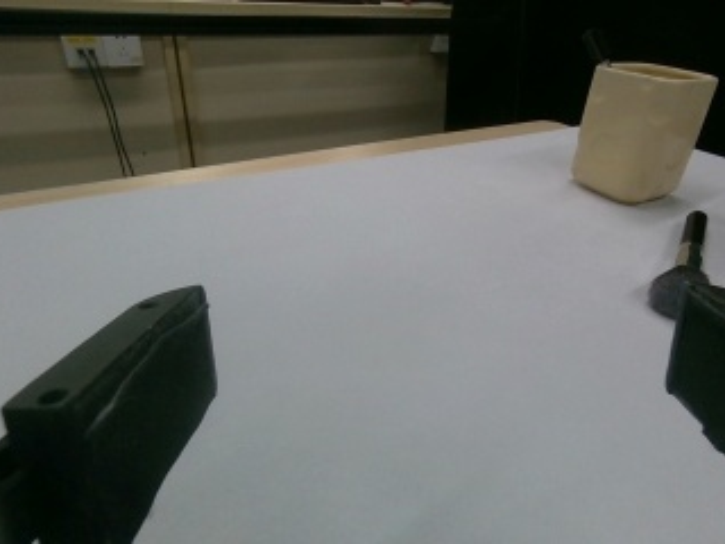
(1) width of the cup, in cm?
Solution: 9.9
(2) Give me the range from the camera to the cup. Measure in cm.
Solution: 39.5
